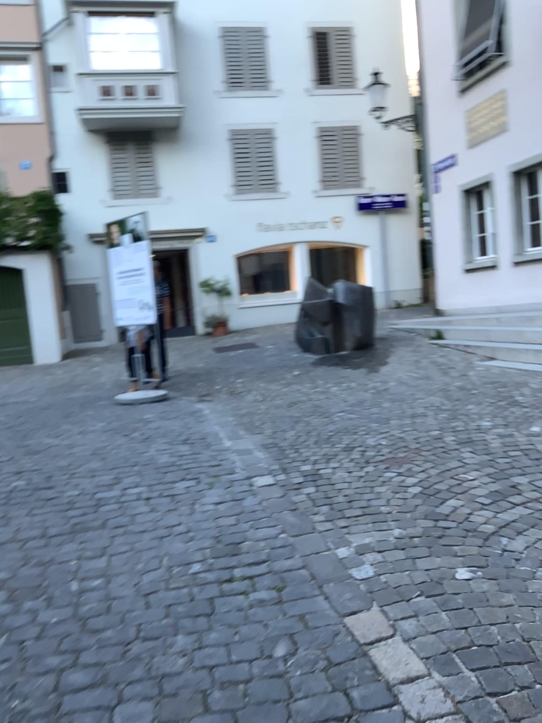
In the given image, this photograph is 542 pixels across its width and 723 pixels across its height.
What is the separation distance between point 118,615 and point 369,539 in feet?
3.94

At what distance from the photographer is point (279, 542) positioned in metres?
3.02

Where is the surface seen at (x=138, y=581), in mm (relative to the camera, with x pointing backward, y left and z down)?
(-2746, 595, 1033)

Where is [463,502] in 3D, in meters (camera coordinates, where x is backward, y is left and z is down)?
(-3.19, -1.02, 0.79)

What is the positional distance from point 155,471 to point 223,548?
1.48 meters

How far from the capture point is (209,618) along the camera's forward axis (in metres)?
2.39

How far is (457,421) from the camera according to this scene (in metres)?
4.74

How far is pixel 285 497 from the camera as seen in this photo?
3.64 m

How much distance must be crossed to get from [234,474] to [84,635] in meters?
1.90

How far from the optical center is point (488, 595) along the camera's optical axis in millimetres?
2318

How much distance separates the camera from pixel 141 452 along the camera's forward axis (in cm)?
491

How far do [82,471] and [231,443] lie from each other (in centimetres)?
119

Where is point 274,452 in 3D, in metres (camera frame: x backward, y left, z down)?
(-4.60, -0.03, 0.75)

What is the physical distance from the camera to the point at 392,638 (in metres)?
2.13

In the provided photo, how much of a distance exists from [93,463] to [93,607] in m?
2.22

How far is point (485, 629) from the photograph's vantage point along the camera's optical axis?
6.97ft

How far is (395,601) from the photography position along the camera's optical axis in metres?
2.35
